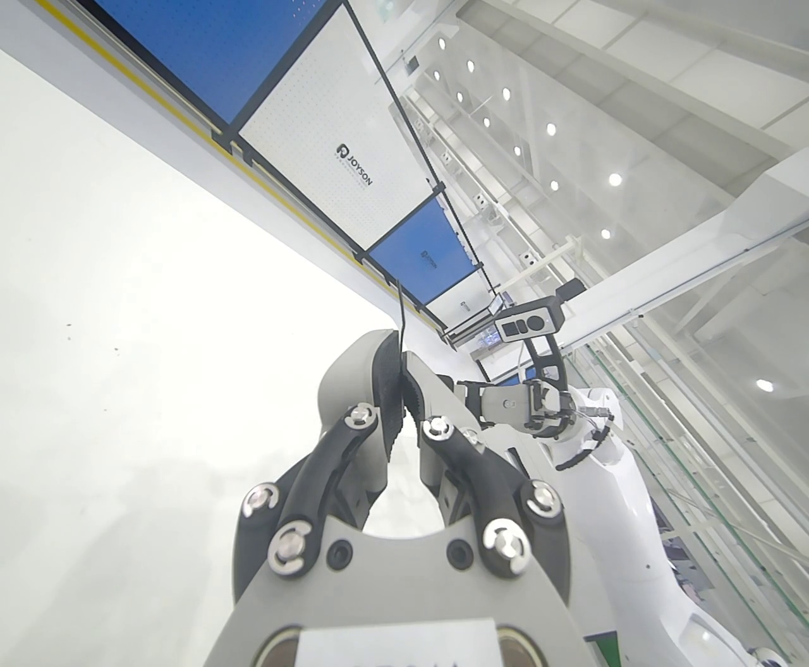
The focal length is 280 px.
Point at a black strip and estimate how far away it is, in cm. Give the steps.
Location: (439, 188)
Edges: (369, 252), (444, 184)
Span in pixels = √((444 − 369)² + (252 − 184)²) = 101 px
Physical span ≈ 83.9 cm
Distance = focal length × physical span ÷ span in pixels = 280 × 83.9 ÷ 101 = 232.6 cm
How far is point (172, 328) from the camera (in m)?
0.26
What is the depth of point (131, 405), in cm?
20.5
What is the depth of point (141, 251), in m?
0.28
